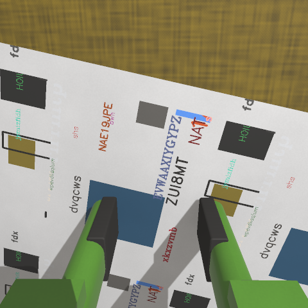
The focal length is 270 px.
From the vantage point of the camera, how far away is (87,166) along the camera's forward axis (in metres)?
0.155

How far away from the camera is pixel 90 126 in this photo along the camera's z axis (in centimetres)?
14.6

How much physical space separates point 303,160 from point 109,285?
148 millimetres

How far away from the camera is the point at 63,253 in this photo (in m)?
0.182

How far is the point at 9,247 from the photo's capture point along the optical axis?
18.6cm

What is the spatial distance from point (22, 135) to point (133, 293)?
5.01 inches

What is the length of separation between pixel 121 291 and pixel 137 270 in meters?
0.023

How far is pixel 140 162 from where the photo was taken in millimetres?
150

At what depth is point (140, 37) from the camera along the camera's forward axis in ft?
0.416

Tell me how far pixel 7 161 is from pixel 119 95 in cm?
8.0

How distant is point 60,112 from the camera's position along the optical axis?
146mm

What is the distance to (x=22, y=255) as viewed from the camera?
0.614 feet

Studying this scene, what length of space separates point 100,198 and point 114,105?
0.189ft

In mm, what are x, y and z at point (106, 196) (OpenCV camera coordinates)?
(-28, 25, 161)

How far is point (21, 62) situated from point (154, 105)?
0.071 meters

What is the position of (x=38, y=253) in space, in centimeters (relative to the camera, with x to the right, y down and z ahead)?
(-7.9, 6.8, 18.5)

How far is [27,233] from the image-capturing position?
0.589ft

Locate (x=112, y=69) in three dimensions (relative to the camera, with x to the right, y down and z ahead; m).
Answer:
(-0.021, -0.042, 0.134)
